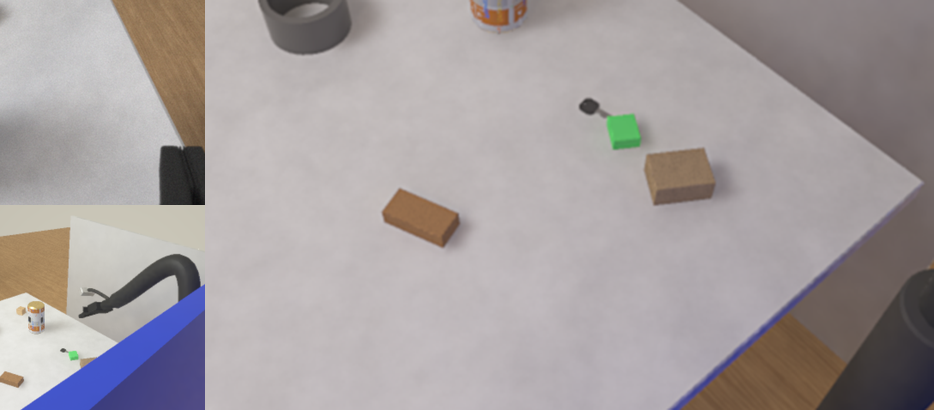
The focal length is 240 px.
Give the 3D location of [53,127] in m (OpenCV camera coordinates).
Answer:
(-0.037, 0.019, 0.192)

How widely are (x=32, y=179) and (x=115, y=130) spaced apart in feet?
0.22

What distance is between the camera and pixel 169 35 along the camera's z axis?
1332 millimetres

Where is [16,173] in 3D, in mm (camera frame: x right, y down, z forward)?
(-61, 51, 184)

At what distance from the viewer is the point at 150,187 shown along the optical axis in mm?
149

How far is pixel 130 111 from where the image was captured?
0.18m

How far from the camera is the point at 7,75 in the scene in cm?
23.3

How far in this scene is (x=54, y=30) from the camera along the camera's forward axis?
0.794 feet

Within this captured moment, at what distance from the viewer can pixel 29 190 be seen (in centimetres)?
17.5

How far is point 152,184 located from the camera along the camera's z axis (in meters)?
0.15

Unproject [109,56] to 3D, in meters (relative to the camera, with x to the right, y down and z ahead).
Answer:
(0.007, -0.040, 0.206)

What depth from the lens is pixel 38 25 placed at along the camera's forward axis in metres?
0.25

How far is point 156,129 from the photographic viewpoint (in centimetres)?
16.4
